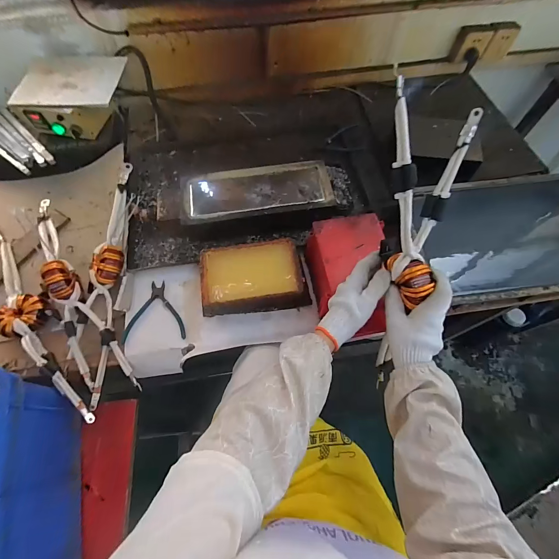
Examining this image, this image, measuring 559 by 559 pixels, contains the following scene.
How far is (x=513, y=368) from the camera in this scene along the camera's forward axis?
138.0 centimetres

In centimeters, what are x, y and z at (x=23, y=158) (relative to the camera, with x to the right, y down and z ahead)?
(-65.3, -30.8, 74.9)

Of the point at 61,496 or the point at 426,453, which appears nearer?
the point at 426,453

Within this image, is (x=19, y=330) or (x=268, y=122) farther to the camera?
(x=268, y=122)

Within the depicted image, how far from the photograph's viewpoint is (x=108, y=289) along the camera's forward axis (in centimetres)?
64.7

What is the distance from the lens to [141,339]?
618 mm

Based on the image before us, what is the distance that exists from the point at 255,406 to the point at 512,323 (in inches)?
46.51

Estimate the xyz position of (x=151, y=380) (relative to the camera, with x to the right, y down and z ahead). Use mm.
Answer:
(-467, 368, 1079)

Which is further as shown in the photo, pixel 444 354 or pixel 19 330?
pixel 444 354

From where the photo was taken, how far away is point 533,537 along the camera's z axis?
1.013 metres

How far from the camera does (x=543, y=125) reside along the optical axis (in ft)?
3.893

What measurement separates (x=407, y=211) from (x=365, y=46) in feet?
2.829

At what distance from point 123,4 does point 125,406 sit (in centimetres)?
101.2

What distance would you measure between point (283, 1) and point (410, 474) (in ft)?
3.581

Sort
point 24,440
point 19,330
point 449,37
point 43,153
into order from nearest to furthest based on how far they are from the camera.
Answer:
point 24,440 < point 19,330 < point 43,153 < point 449,37

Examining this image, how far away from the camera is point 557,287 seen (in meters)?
0.595

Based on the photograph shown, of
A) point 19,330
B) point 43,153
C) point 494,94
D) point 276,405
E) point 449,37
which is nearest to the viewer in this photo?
point 276,405

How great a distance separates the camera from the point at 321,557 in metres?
0.233

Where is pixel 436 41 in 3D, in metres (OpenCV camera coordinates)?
(0.500, -0.761, 0.950)

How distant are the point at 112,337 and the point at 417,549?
61.2cm

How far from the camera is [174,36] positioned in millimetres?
831

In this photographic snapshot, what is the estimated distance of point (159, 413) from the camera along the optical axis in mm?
1086

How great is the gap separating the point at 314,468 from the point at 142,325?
43.1cm
